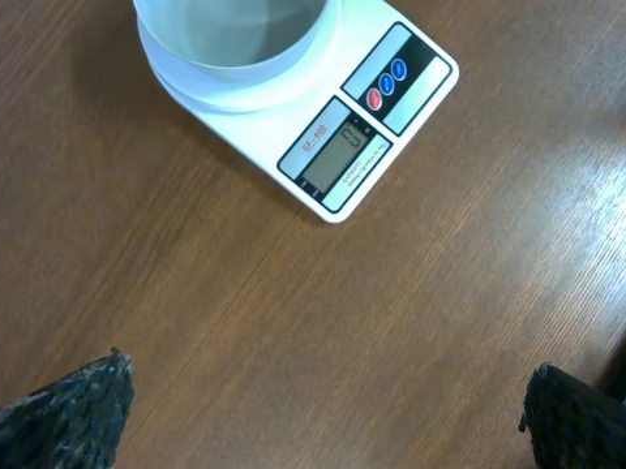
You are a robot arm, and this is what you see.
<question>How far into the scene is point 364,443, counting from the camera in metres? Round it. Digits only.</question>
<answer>0.30</answer>
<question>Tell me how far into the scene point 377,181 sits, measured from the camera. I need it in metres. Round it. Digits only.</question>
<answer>0.32</answer>
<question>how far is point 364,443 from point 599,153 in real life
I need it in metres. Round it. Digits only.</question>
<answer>0.28</answer>
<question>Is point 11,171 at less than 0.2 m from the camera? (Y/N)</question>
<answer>N</answer>
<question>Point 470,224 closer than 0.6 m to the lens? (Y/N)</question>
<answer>Y</answer>
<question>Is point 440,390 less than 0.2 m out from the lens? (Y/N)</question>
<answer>N</answer>
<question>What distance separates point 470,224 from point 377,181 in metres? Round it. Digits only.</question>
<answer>0.08</answer>
